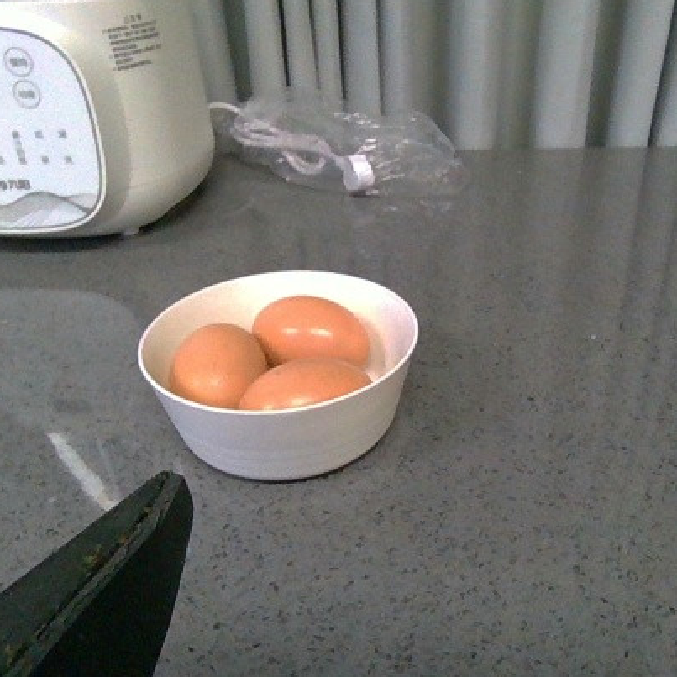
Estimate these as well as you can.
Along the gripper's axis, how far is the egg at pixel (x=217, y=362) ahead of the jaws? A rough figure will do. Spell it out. sixteen centimetres
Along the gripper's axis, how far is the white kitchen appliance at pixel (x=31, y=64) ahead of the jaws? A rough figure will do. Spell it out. thirty-six centimetres
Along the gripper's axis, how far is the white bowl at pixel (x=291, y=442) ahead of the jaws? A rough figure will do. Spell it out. twelve centimetres
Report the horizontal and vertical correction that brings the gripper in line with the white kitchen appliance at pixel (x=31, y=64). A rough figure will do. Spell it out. twenty-three centimetres to the left and one centimetre up
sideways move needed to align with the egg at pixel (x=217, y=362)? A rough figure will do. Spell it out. eight centimetres to the left
